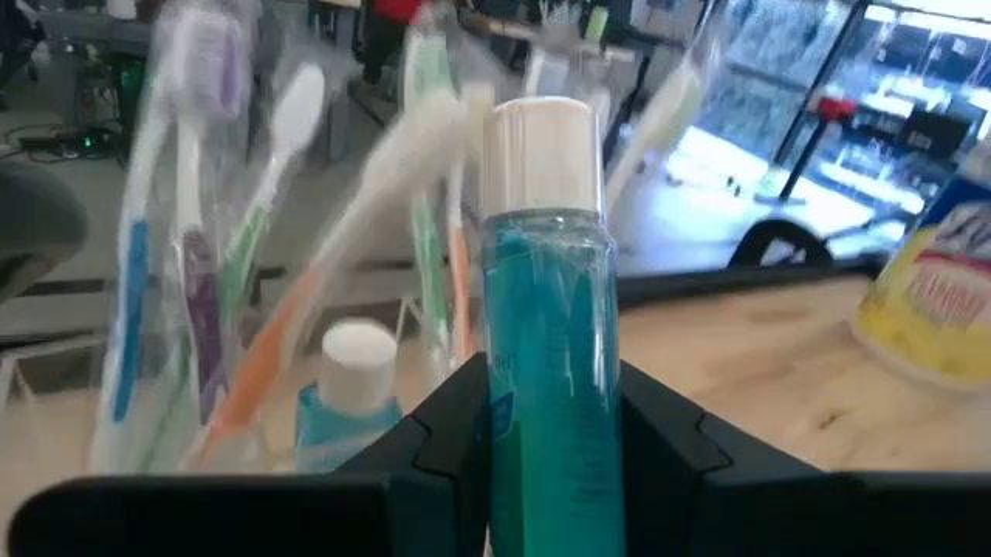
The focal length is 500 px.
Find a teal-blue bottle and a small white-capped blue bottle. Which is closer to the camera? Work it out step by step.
Teal-blue bottle: pixel (545, 310), depth ≈ 8.0 cm
Small white-capped blue bottle: pixel (355, 386), depth ≈ 15.2 cm
Comparison: 8.0 < 15.2
Answer: teal-blue bottle
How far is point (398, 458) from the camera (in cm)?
6.1
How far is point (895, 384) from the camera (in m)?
0.411
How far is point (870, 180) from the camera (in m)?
3.897
